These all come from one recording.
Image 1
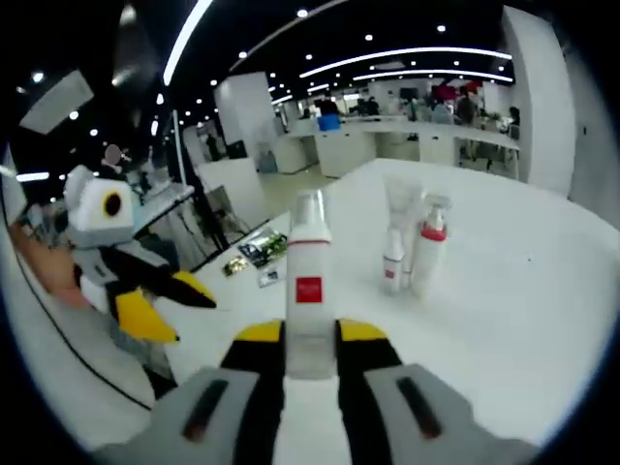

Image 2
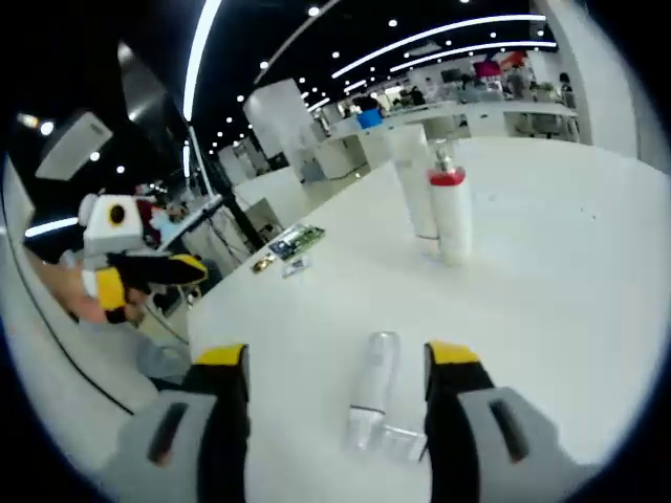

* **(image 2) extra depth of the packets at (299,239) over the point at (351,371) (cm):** 33
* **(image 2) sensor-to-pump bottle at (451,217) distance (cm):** 23
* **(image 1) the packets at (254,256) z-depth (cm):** 49
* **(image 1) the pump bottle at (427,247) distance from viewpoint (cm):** 24
